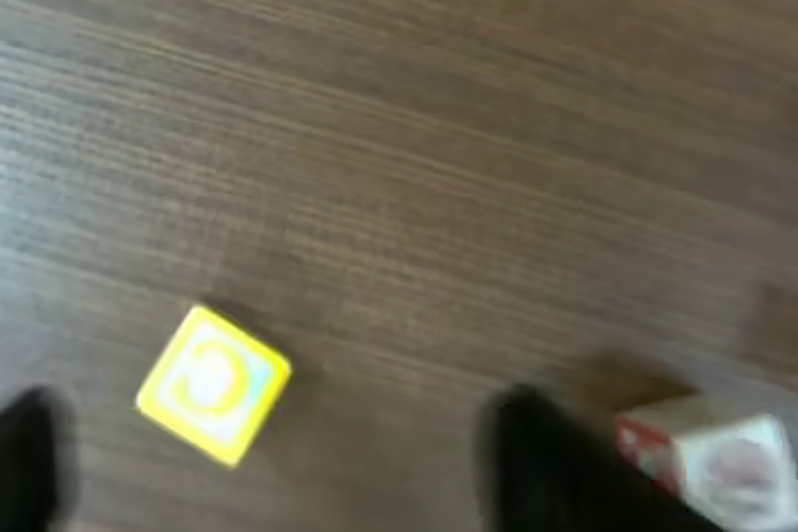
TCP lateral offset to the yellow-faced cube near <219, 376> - Left: 1.7 centimetres.
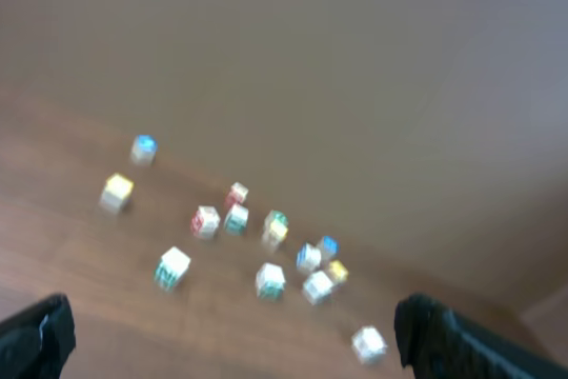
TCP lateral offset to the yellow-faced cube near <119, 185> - Left: 17.0 centimetres.
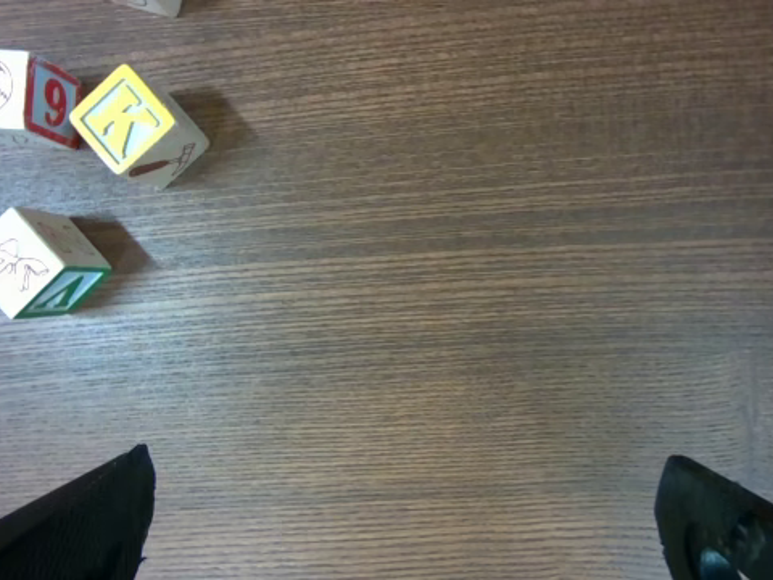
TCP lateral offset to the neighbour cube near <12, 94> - Left: 14.5 centimetres.
